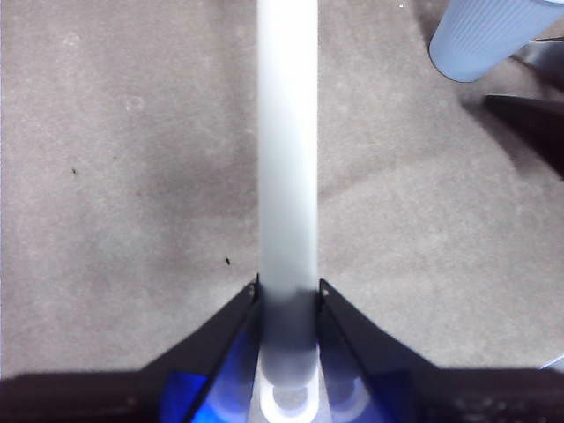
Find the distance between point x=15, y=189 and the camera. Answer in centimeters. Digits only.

27.2

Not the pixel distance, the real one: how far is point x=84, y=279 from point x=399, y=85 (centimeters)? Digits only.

28.9

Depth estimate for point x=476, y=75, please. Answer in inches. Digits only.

13.7

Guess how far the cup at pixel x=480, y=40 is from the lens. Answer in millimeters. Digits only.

304

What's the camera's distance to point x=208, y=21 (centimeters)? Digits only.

33.6

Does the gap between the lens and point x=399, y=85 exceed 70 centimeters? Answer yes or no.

no

